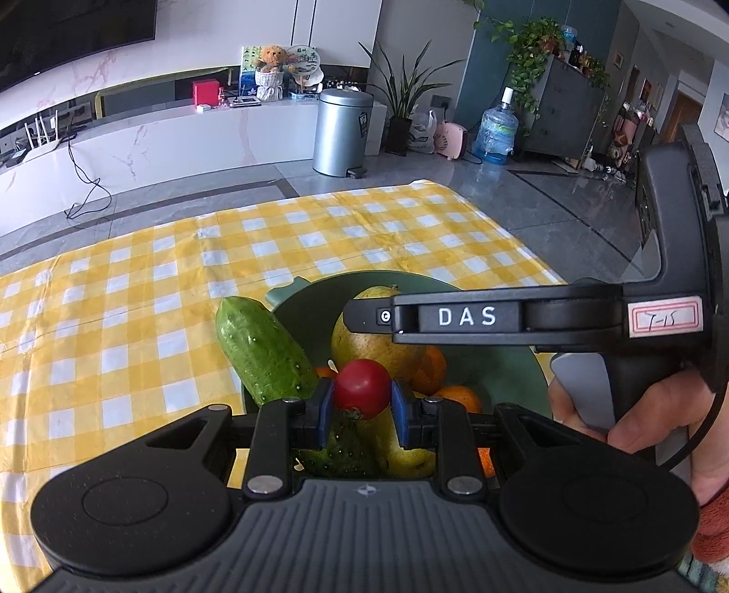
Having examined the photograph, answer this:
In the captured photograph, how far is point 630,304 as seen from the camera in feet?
0.290

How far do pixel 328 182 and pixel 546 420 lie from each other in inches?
60.29

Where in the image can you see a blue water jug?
[496, 130]

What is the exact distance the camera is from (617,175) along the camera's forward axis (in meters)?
3.324

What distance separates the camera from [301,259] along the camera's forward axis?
1.281 feet

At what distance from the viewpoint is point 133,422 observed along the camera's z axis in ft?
0.700

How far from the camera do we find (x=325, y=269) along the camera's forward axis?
1.258 ft

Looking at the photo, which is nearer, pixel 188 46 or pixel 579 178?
pixel 188 46

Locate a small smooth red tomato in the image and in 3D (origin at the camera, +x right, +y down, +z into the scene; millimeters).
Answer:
(363,388), at (-1, 35, 140)

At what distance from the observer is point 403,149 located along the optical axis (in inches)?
74.48

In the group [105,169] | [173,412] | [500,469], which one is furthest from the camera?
[105,169]

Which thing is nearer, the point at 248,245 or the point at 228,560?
the point at 228,560

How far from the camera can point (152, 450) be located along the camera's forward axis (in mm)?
63

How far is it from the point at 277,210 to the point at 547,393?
41.2 centimetres

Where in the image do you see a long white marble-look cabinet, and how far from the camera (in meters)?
[182,132], 1.210 meters

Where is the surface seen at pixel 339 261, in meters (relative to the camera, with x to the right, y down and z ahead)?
(-0.032, -0.051, 0.398)

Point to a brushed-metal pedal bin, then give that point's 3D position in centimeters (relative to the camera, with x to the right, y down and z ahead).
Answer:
[342,132], at (-10.7, -76.8, 138.6)

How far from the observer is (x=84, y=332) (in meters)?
0.259

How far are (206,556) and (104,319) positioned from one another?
0.342 metres

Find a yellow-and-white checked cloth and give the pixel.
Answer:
(136, 292)

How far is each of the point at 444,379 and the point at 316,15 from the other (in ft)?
6.209

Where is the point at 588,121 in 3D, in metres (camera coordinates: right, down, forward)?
(2.163, -1.779, 2.422)
